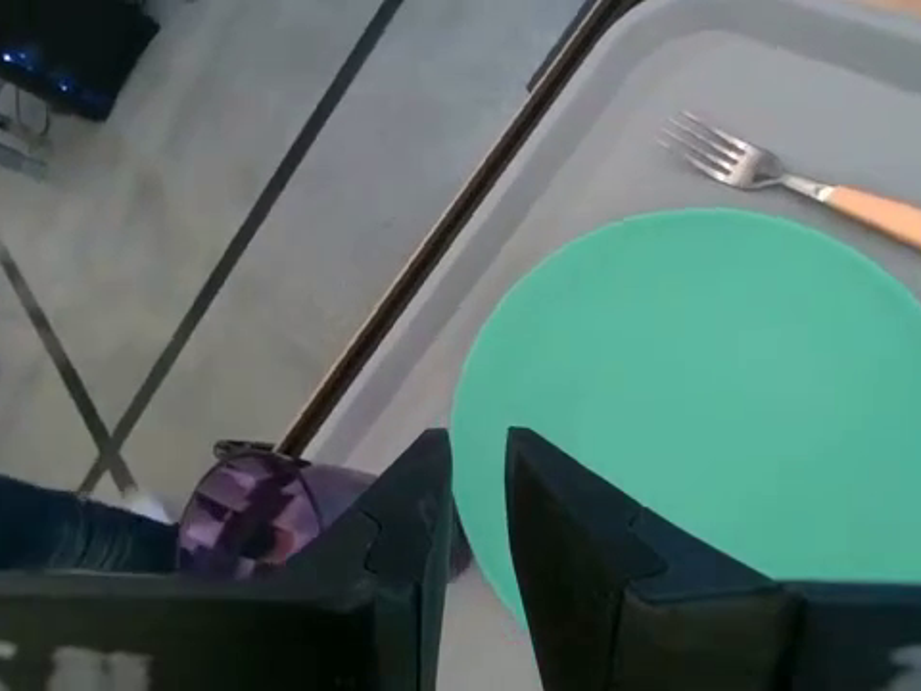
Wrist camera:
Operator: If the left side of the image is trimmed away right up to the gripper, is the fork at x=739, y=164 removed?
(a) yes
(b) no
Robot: (b)
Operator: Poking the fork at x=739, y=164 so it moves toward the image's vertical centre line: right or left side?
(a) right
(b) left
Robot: (a)
